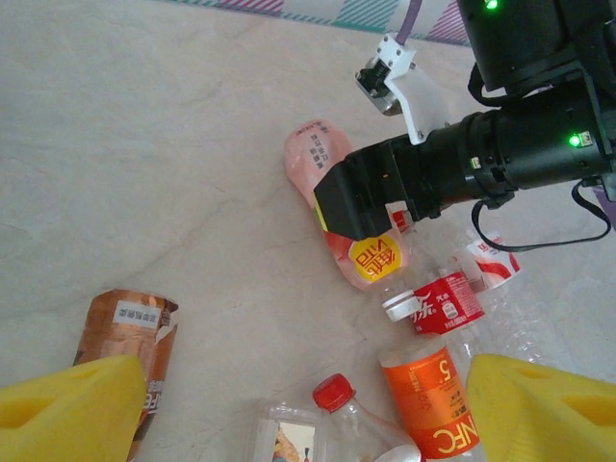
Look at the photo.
Input: Horizontal direction for moving the white-capped red-labelled bottle at (439, 303) to the brown-labelled bottle at (126, 333)? (left/right)
Output: left
Input: Someone wants to drag the red-capped bottle at (337, 392) to the orange NFC bottle at (433, 409). Do they drag it right or left in the picture?
Output: right
Input: Regarding the picture, is the red-capped bottle at (337, 392) down or up from the white-capped red-labelled bottle at (439, 303)?
Output: down
Input: The white-capped red-labelled bottle at (439, 303) is where the brown-labelled bottle at (126, 333) needs to go. Does it have to move closer to the camera or farther from the camera?
Output: farther
Input: quick one: in the image, would the white-capped red-labelled bottle at (439, 303) go down or up to get to the orange NFC bottle at (433, 409)?
Output: down
